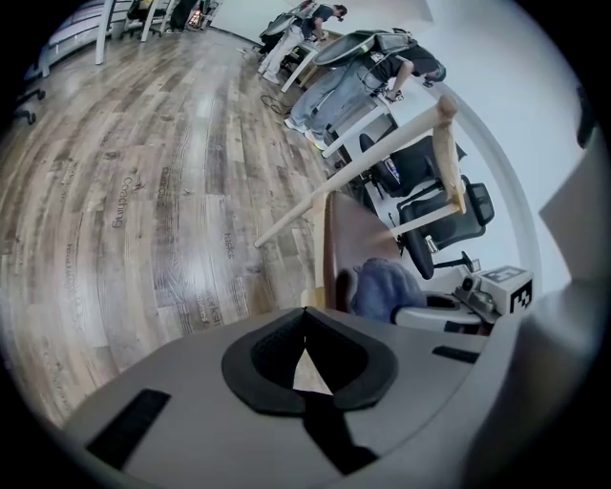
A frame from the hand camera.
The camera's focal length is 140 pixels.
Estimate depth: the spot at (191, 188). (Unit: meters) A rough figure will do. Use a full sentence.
The camera is separated from the spot at (191, 188) by 0.47m.
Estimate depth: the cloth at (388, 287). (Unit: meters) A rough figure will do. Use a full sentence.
The camera is separated from the cloth at (388, 287) by 0.15m.
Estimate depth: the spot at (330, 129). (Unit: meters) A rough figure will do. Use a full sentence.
The camera is separated from the spot at (330, 129) by 1.74m.
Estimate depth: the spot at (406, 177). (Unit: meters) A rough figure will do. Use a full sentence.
The camera is separated from the spot at (406, 177) by 1.04m.
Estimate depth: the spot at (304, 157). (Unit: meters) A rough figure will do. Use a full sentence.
The camera is separated from the spot at (304, 157) by 1.07m.
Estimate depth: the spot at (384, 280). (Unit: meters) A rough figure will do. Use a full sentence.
The camera is separated from the spot at (384, 280) by 0.15m.
